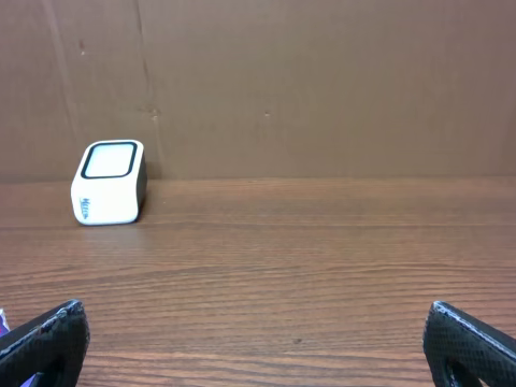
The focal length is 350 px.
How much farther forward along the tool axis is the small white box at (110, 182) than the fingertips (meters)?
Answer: About 0.373 m along the axis.
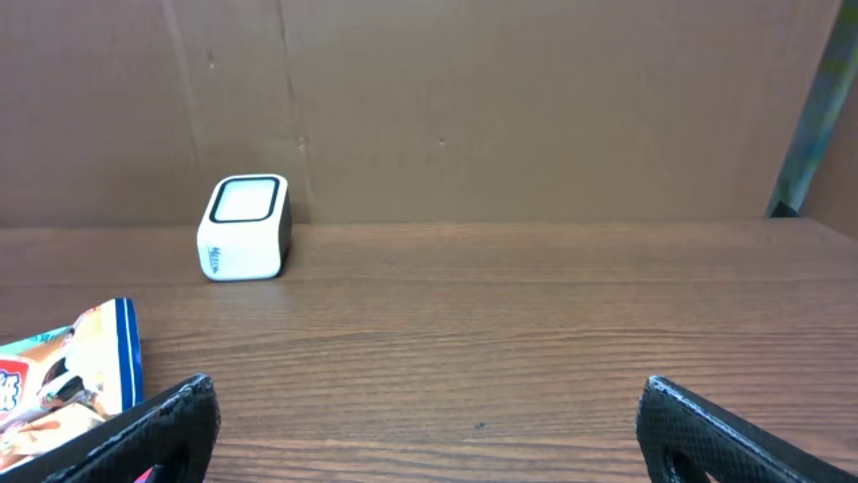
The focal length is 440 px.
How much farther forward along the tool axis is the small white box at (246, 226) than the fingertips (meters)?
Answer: About 0.375 m along the axis.
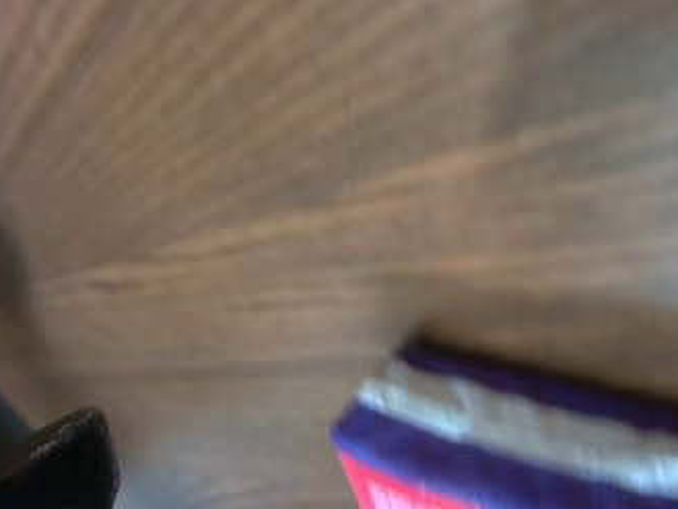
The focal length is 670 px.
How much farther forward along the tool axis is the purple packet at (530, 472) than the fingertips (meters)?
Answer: About 0.077 m along the axis.
